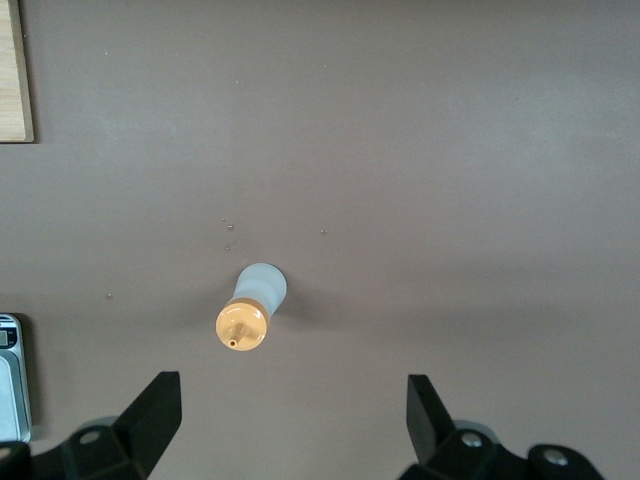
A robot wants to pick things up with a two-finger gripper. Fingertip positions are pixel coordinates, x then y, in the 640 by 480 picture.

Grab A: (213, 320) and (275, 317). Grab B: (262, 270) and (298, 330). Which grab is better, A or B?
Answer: A

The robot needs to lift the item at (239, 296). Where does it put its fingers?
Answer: [[214, 303], [276, 334]]

